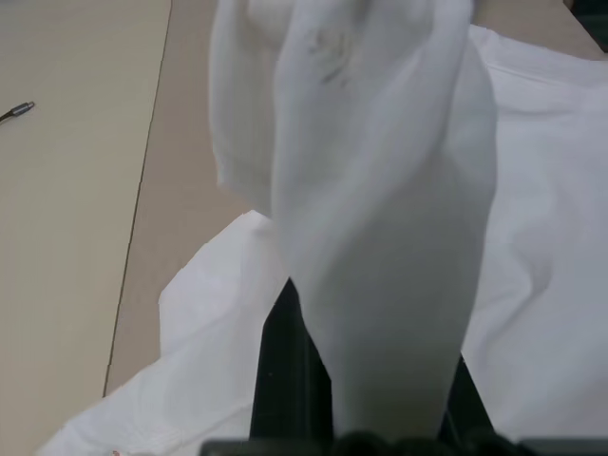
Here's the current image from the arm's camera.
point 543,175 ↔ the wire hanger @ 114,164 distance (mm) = no wire hanger in view
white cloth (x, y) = 380,190
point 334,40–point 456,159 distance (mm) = 28
